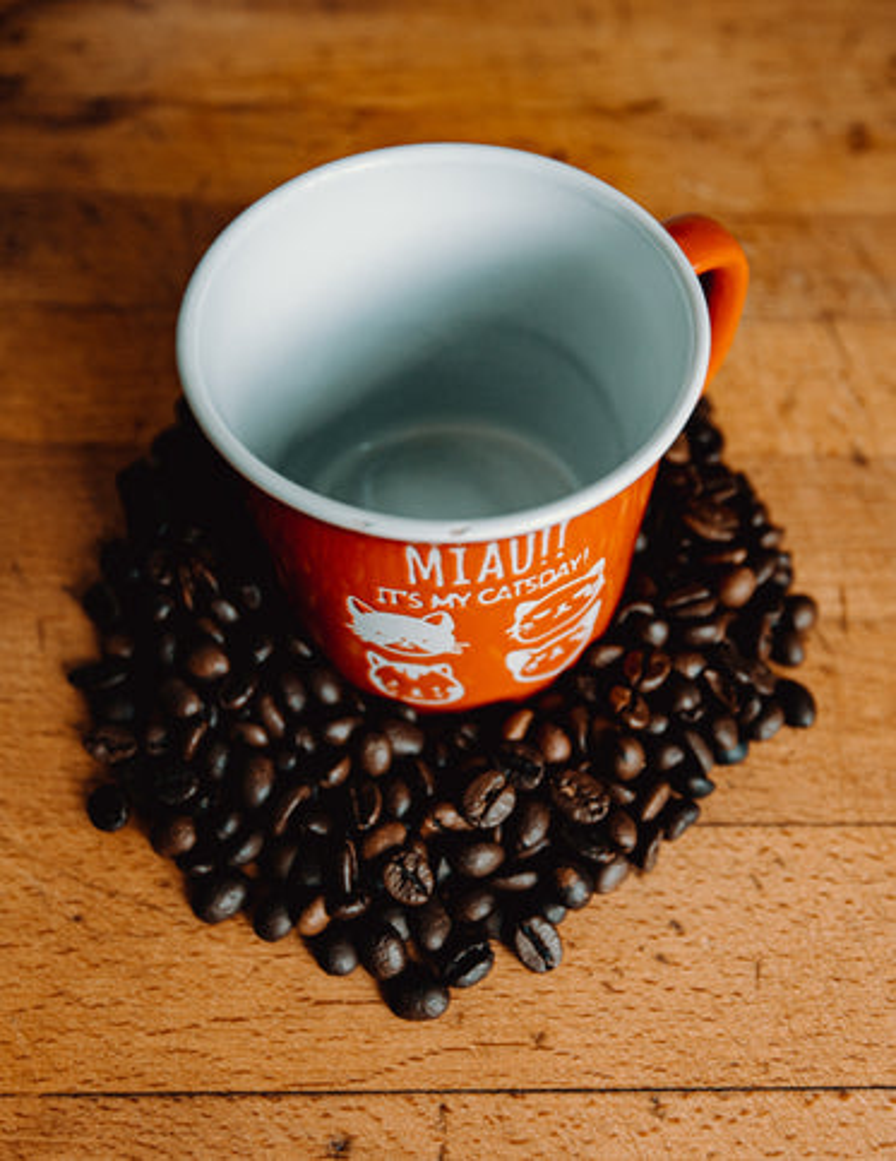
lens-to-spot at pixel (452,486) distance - 32.4cm.
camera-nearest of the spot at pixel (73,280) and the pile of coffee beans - The pile of coffee beans.
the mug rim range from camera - 24.5cm.
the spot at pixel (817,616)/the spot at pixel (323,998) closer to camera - The spot at pixel (323,998).
